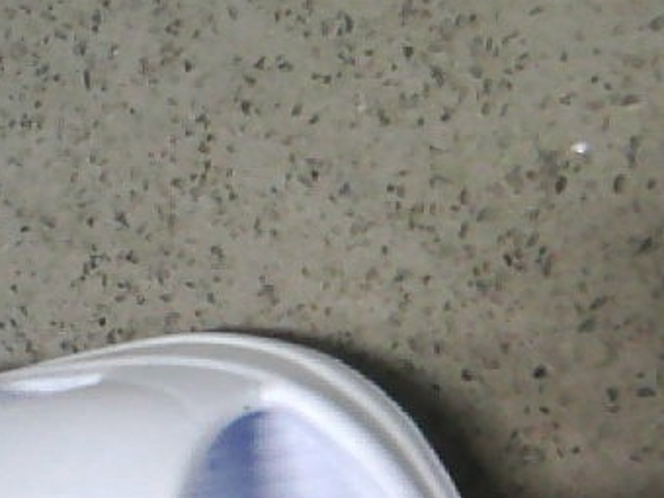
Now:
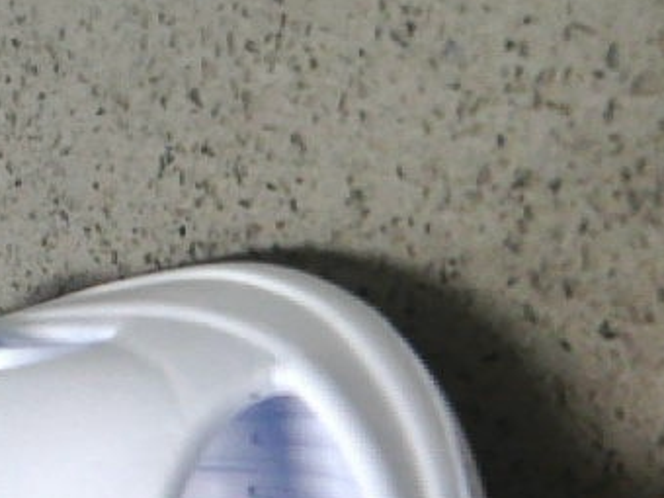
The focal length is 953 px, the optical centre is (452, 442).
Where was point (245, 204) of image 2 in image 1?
[165, 298]
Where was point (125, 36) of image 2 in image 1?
[56, 171]
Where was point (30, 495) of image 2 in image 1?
[24, 487]
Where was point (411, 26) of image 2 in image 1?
[314, 173]
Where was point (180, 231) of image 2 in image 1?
[100, 321]
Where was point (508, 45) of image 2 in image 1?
[389, 188]
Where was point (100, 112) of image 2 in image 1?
[24, 229]
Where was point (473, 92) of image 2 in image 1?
[364, 218]
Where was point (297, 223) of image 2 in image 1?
[214, 311]
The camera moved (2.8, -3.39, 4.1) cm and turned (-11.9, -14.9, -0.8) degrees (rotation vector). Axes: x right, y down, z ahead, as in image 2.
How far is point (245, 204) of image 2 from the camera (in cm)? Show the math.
Match in image 1: (165, 298)
Lens distortion: small
Without the rotation = (165, 298) rotated by (11.9, 14.9, 0.8) degrees = (417, 94)
Disparity in x = 417 - 245 = 172 px
Pixels from centre = 417 - 452 = -35 px
Depth = (focal length · move right - pixels from centre · move ahead) / disparity = (953 · 2.8 - (-35) · 4.1) / 172 = (2668.4 - (-143.5)) / 172 = 2811.9 / 172 = 16.3 cm
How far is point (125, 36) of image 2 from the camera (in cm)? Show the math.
Match in image 1: (56, 171)
Lens distortion: small
Without the rotation = (56, 171) rotated by (11.9, 14.9, 0.8) degrees = (309, -36)
Disparity in x = 309 - 125 = 184 px
Pixels from centre = 309 - 452 = -143 px
Depth = (focal length · move right - pixels from centre · move ahead) / disparity = (953 · 2.8 - (-143) · 4.1) / 184 = (2668.4 - (-586.3)) / 184 = 3254.7 / 184 = 17.7 cm
